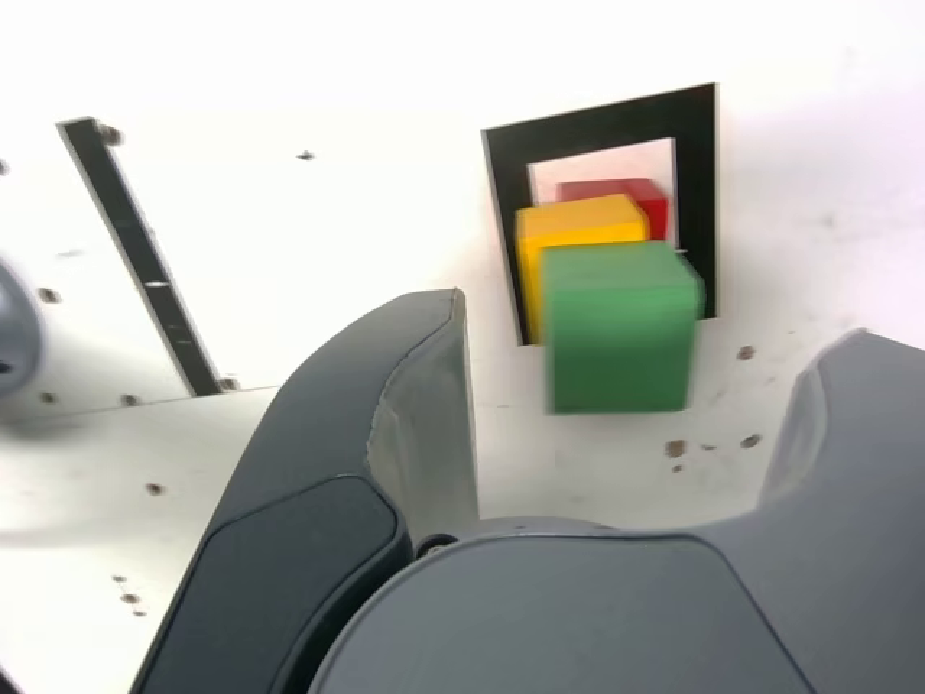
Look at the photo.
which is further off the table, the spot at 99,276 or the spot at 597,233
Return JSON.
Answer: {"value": "spot at 597,233"}
